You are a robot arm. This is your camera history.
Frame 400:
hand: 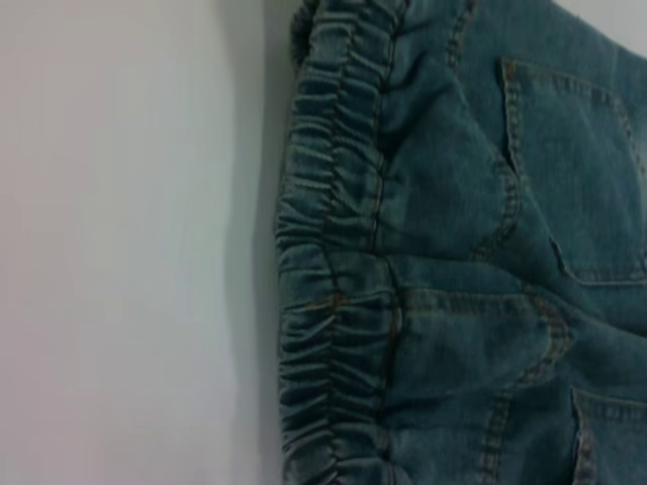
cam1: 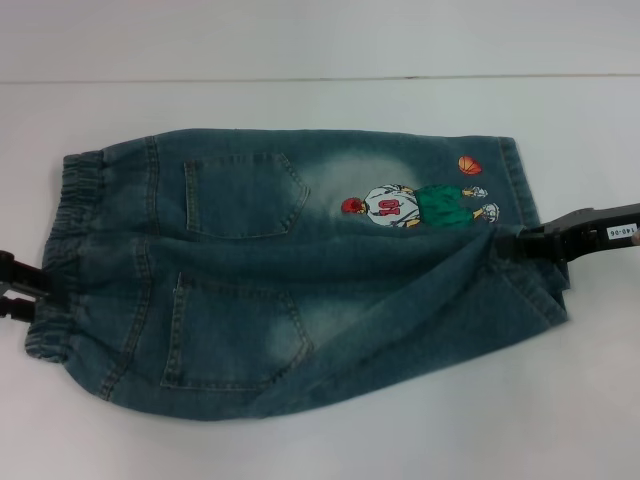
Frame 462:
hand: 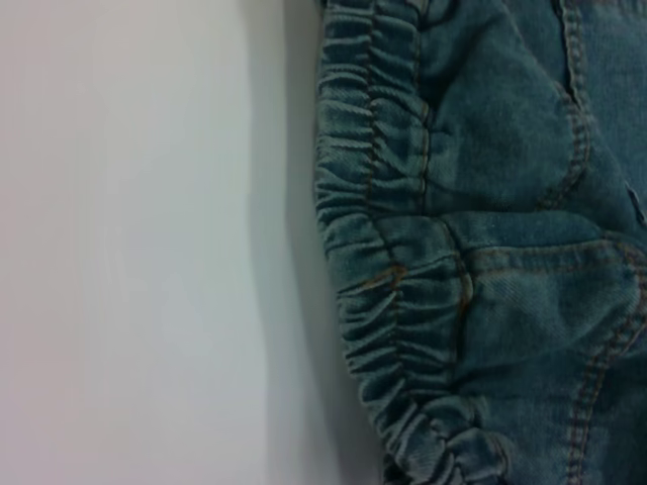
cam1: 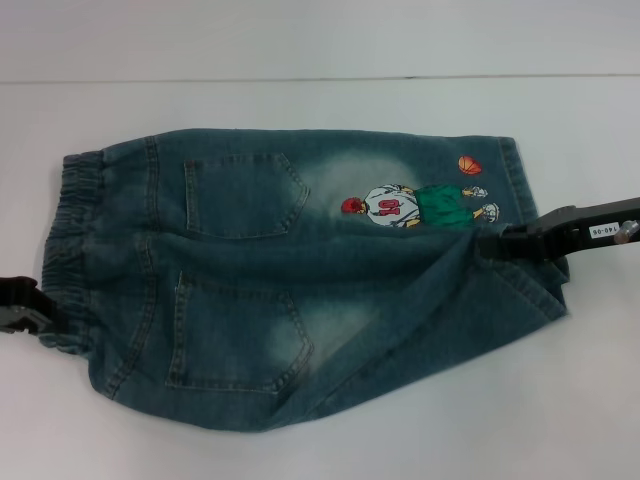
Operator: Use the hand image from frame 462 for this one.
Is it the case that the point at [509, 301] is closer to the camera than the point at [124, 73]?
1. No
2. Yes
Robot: 1
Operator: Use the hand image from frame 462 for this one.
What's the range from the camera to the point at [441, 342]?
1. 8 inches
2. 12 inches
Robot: 1
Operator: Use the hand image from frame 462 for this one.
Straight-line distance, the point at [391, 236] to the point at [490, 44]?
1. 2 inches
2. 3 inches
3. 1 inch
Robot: 2
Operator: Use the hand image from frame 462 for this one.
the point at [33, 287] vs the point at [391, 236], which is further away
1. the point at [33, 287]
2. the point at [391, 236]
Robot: 2
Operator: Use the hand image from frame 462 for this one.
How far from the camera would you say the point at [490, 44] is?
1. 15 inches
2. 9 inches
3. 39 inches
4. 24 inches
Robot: 2
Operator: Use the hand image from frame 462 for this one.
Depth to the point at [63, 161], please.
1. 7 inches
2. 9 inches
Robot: 1
